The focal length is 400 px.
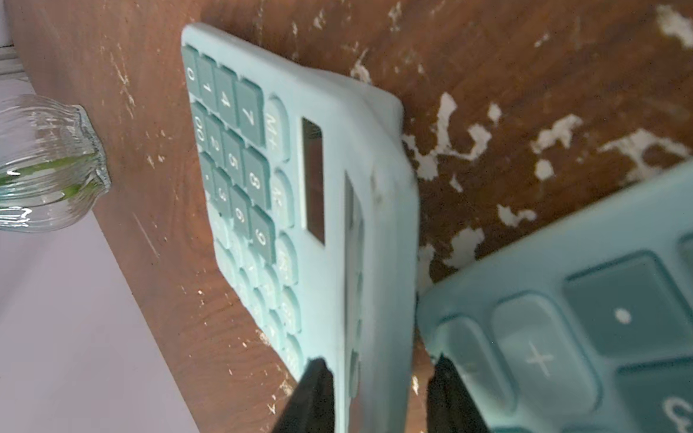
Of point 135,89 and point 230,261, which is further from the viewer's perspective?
point 135,89

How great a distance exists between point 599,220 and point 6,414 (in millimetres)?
588

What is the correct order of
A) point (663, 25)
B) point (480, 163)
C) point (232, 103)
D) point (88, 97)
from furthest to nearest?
1. point (88, 97)
2. point (232, 103)
3. point (480, 163)
4. point (663, 25)

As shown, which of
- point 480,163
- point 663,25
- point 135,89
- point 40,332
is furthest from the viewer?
point 40,332

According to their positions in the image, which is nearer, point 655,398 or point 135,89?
point 655,398

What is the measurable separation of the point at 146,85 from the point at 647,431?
260 mm

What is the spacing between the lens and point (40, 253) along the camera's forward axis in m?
0.515

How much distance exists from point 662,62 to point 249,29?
12.8 centimetres

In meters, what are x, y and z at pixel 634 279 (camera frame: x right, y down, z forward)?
(0.050, 0.010, 0.067)

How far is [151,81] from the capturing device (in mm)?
228

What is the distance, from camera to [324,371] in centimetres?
9.8

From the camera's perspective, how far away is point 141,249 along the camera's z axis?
384mm

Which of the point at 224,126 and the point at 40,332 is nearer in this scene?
the point at 224,126

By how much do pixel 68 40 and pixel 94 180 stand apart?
0.111 m

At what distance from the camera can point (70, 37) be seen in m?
0.316

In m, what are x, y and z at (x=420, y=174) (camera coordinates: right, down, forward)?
(0.021, -0.012, 0.111)

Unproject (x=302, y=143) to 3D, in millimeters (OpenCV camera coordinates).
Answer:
(-11, -18, 104)

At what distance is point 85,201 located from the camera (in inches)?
14.36

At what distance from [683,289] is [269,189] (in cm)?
10.6

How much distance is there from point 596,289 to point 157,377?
0.555m

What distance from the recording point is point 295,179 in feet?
0.370

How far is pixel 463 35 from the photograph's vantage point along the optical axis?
8.6cm

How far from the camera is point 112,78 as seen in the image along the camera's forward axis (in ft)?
0.902
